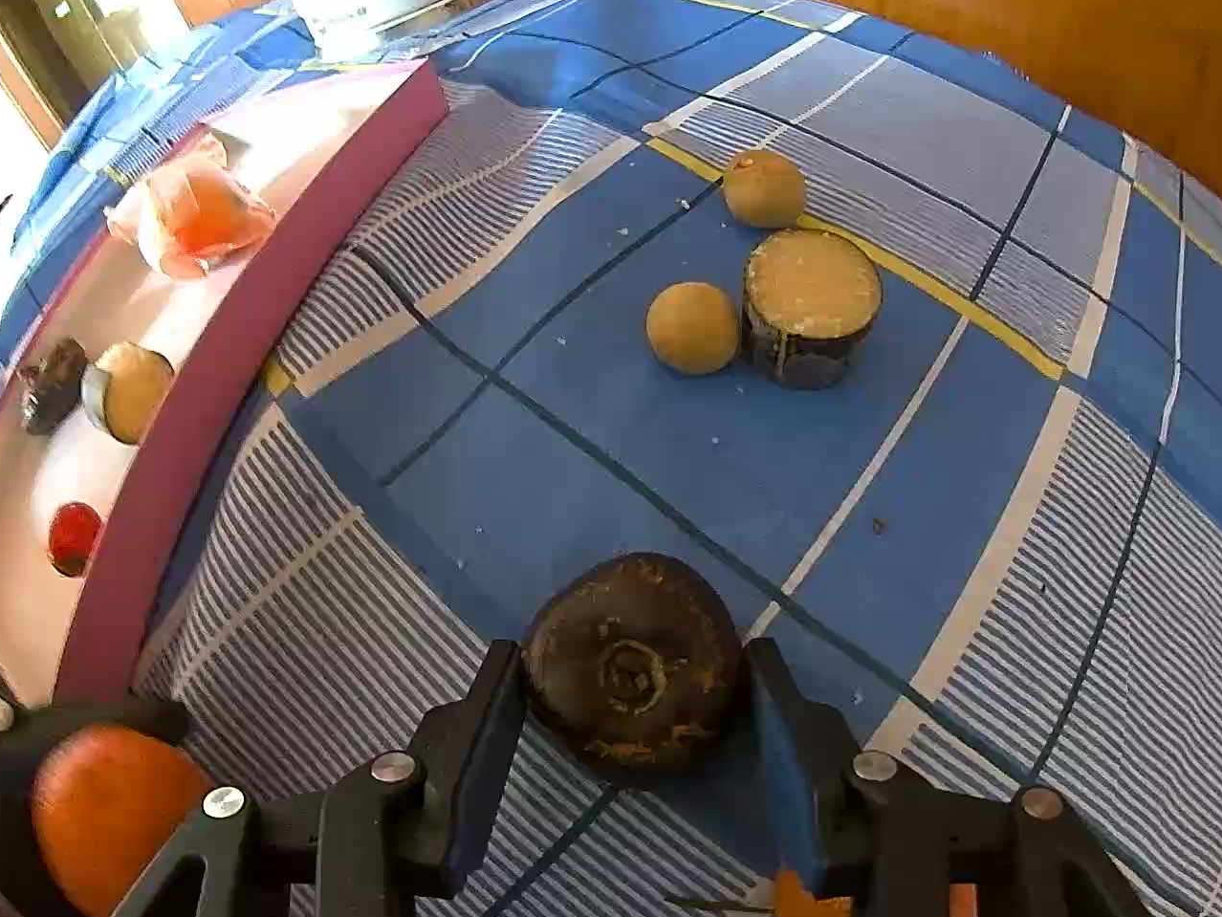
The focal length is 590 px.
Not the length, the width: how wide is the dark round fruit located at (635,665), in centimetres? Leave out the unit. 4.0
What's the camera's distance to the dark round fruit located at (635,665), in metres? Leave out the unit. 0.103
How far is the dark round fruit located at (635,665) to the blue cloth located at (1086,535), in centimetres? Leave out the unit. 12.3
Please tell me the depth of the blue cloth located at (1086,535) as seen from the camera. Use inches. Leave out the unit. 4.8
